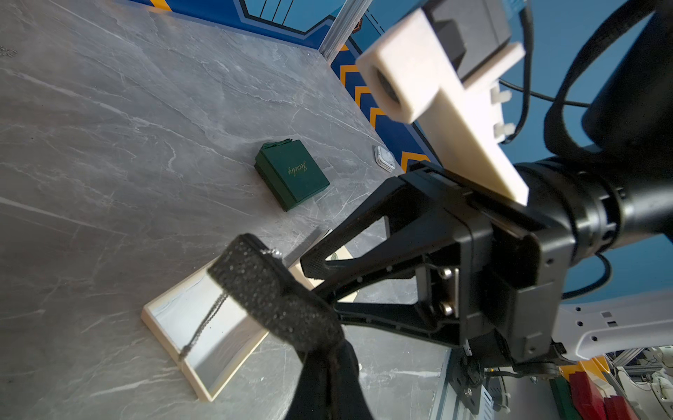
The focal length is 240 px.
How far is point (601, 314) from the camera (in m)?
0.308
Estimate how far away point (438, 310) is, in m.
0.121
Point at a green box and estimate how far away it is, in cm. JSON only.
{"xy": [288, 169], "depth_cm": 33.6}
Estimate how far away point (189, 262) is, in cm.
24.0
